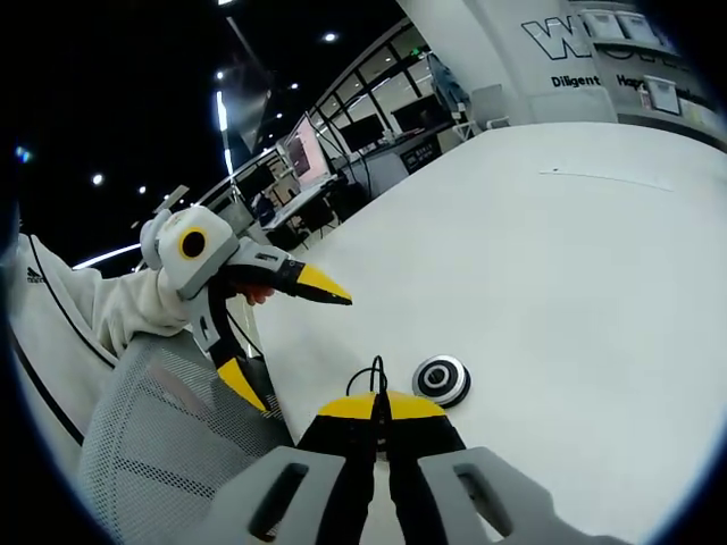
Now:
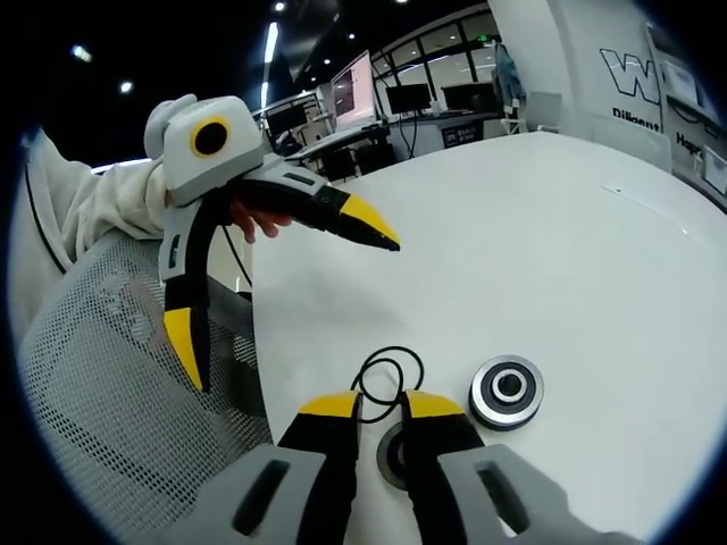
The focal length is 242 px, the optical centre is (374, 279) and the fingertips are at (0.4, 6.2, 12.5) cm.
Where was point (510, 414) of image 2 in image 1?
[438, 397]
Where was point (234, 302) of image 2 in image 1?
[252, 365]
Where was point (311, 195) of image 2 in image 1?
[275, 272]
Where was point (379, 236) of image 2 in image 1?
[332, 296]
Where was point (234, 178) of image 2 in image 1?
[222, 265]
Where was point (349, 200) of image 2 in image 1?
[303, 270]
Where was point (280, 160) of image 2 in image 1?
[251, 241]
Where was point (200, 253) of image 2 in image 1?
[224, 322]
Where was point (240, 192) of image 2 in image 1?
[229, 275]
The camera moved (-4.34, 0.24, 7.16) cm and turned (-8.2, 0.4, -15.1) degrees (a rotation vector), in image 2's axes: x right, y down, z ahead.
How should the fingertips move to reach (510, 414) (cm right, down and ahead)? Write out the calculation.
In image 1: (438, 397)
Lens distortion: too large to triangulate
Depth ~ 9.2 cm
Right of the camera ~ 6.8 cm
Down from the camera ~ 6.7 cm
Offset = (right, down, depth) - fingertips = (6.8, 6.7, 9.2) - (0.4, 6.2, 12.5) = (6.4, 0.5, -3.3) cm
Between the fingers? no
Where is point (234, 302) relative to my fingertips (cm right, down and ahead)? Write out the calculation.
In image 1: (252, 365)
Lens distortion: too large to triangulate
Depth ~ 24.8 cm
Right of the camera ~ -16.3 cm
Down from the camera ~ 2.7 cm
Offset = (right, down, depth) - fingertips = (-16.3, 2.7, 24.8) - (0.4, 6.2, 12.5) = (-16.7, -3.5, 12.3) cm
Between the fingers? no
